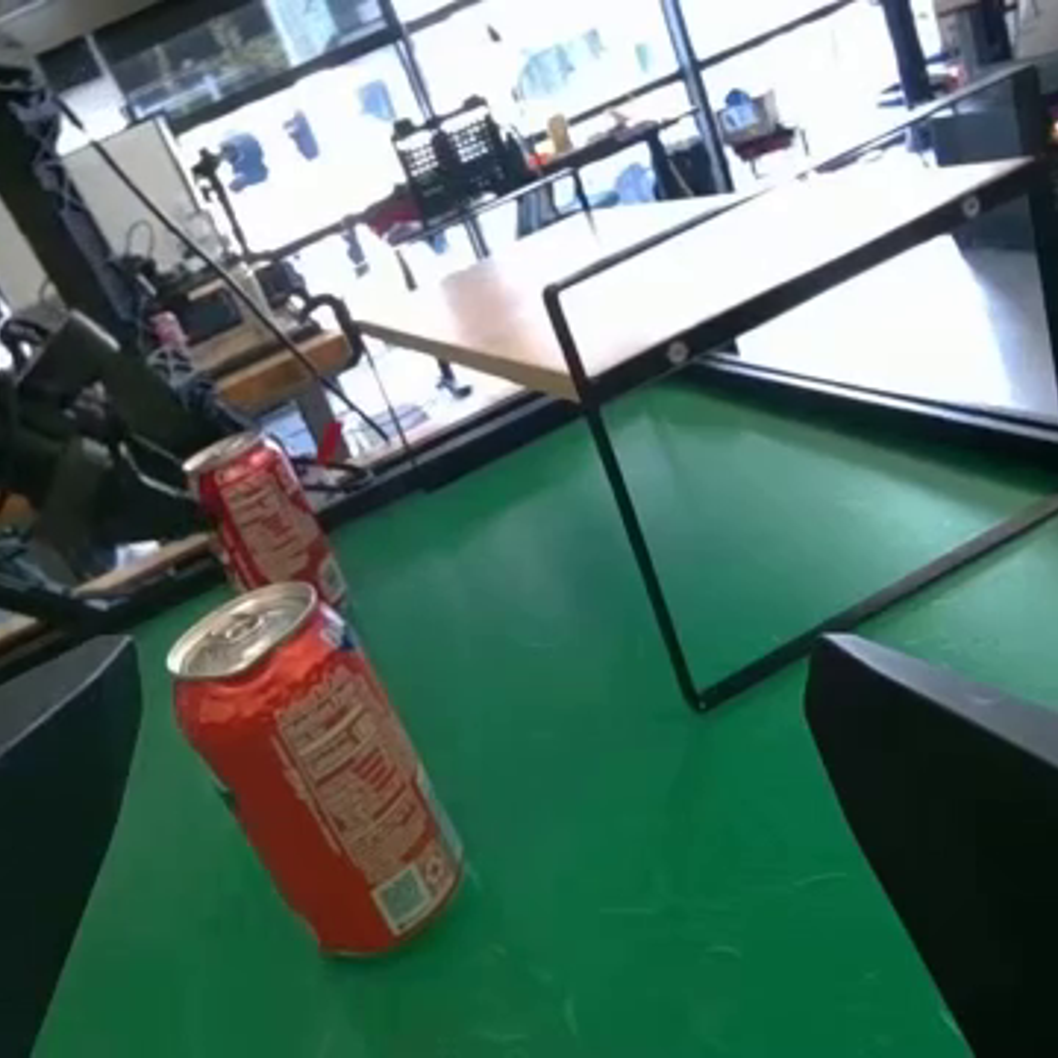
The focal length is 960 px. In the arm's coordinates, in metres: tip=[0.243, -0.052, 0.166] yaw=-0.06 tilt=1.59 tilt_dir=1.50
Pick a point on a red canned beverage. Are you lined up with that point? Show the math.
Red canned beverage: at (289, 724)
Going straight down, the gripper lands: below the image
Error right in the image ≈ -0.084 m
Error up in the image ≈ 0.169 m
Image right, in the arm's axes = (cos(yaw), sin(yaw)) = (cos(-0.06), sin(-0.06)) = (0.998, -0.060)
Image up, in the arm's axes = (-sin(yaw), cos(yaw)) = (0.060, 0.998)
Move = error right · image right + error up · image up = -0.084 · (0.998, -0.060) + 0.169 · (0.060, 0.998) = (-0.074, 0.174) m
New position = tip + move = (0.243, -0.052) + (-0.074, 0.174) = (0.169, 0.122) m
Length of the move = √((-0.074)² + 0.174²) = 0.189 m
Lined up (within 0.02 m)? 0.189 ≥ 0.02, so no
